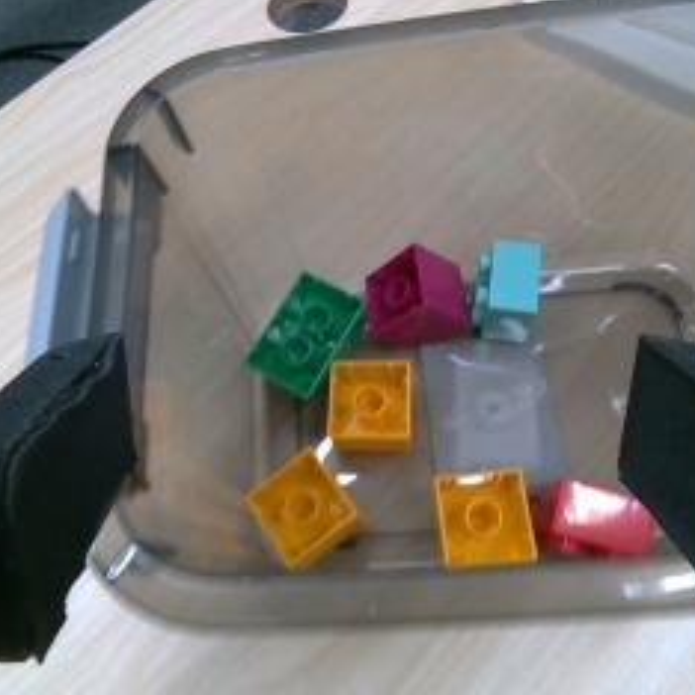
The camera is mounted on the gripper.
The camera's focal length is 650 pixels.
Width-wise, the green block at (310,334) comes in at 3.2 centimeters.
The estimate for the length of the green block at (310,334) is 4.9 centimeters.
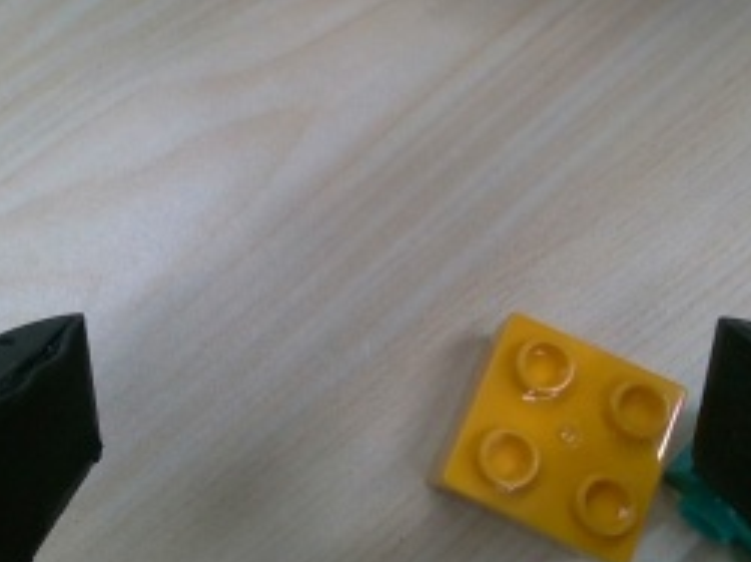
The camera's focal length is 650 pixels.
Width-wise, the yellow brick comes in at 3.1 centimeters.
